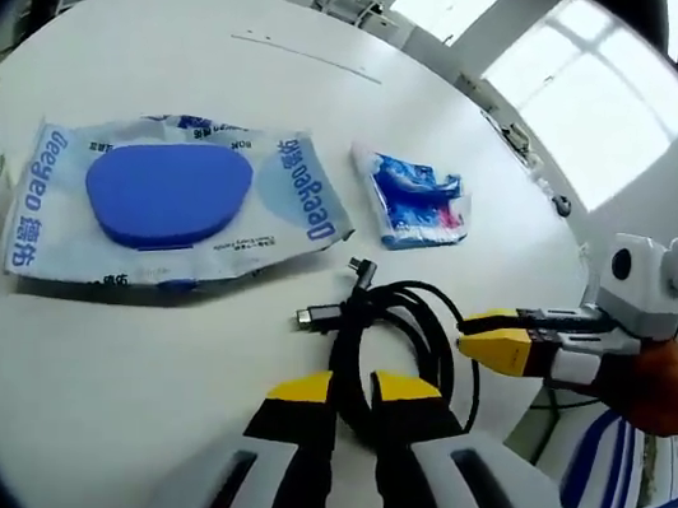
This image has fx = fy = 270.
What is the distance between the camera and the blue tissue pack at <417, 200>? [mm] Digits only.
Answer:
239
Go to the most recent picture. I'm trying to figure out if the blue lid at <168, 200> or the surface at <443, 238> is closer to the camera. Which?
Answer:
blue lid at <168, 200>
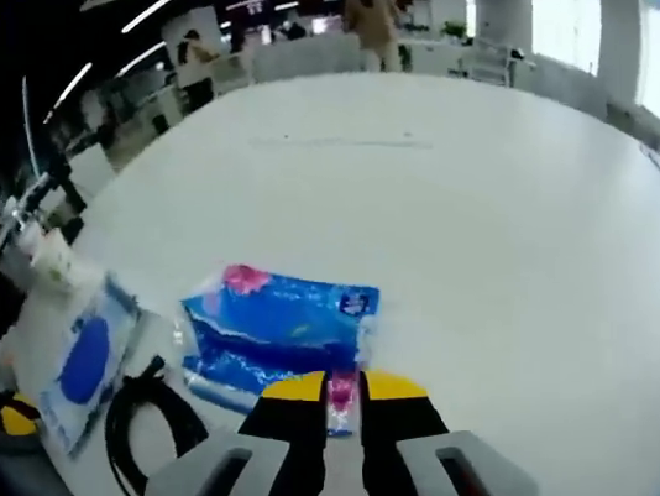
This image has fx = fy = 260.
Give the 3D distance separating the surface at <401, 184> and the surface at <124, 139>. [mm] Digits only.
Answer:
4922
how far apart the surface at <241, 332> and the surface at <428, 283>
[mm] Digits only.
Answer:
138
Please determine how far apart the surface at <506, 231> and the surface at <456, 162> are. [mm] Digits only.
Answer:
130
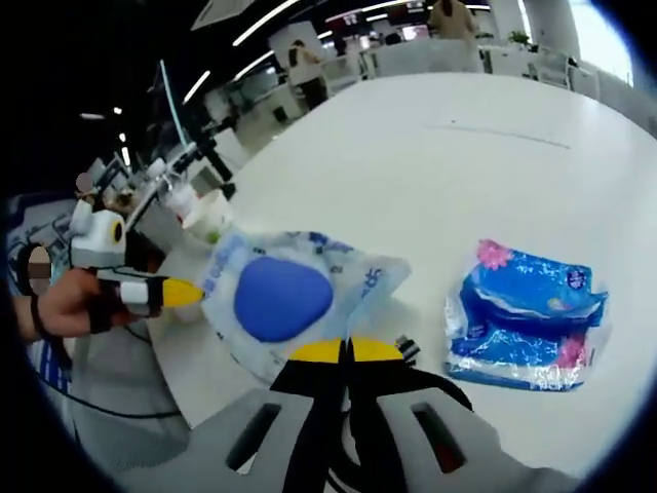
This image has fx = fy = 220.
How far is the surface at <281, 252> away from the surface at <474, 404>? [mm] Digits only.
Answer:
208
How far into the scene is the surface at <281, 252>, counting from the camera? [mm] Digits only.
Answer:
204
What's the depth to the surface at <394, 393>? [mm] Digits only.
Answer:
60
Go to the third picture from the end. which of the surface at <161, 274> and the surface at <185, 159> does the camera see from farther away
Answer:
surface at <185, 159>
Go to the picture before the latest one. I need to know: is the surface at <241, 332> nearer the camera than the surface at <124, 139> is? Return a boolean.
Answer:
True
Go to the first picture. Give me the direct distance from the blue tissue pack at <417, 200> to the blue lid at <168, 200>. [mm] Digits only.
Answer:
203
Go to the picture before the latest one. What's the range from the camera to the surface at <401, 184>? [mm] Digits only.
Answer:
276
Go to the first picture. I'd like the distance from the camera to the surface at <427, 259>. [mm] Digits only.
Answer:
228
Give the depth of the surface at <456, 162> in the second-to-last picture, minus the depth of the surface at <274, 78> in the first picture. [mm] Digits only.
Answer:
42
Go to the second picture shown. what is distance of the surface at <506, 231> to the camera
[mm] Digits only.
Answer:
211
